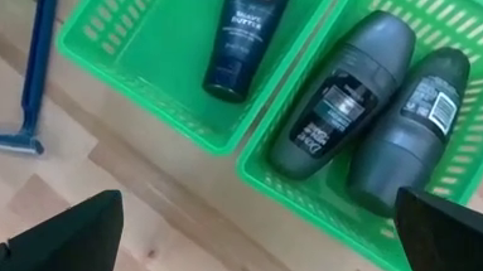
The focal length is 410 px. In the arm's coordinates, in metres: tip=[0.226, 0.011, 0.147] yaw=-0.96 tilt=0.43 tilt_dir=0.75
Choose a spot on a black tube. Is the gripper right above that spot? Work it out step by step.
Black tube: pixel (251, 5)
Where the gripper would land: (264, 192)
Gap right in the picture ≈ -0.007 m
Gap up in the picture ≈ 0.114 m
Picture right, in the arm's axes = (cos(yaw), sin(yaw)) = (cos(-0.96), sin(-0.96)) = (0.574, -0.819)
Picture up, in the arm's axes = (-sin(yaw), cos(yaw)) = (0.819, 0.574)
Move = gap right × picture right + gap up × picture up = -0.007 × (0.574, -0.819) + 0.114 × (0.819, 0.574) = (0.089, 0.071) m
Target = tip + move = (0.226, 0.011) + (0.089, 0.071) = (0.315, 0.082) m
Length of the move = √(0.089² + 0.071²) = 0.114 m
Lined up (within 0.02 m)? 0.114 ≥ 0.02, so no
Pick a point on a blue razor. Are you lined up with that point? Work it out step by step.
Blue razor: pixel (30, 67)
Where the gripper would land: (264, 192)
Gap right in the picture ≈ -0.151 m
Gap up in the picture ≈ 0.077 m
Picture right, in the arm's axes = (cos(yaw), sin(yaw)) = (cos(-0.96), sin(-0.96)) = (0.574, -0.819)
Picture up, in the arm's axes = (-sin(yaw), cos(yaw)) = (0.819, 0.574)
Move = gap right × picture right + gap up × picture up = -0.151 × (0.574, -0.819) + 0.077 × (0.819, 0.574) = (-0.024, 0.168) m
Target = tip + move = (0.226, 0.011) + (-0.024, 0.168) = (0.202, 0.179) m
Length of the move = √((-0.024)² + 0.168²) = 0.170 m
Lined up (within 0.02 m)? 0.170 ≥ 0.02, so no
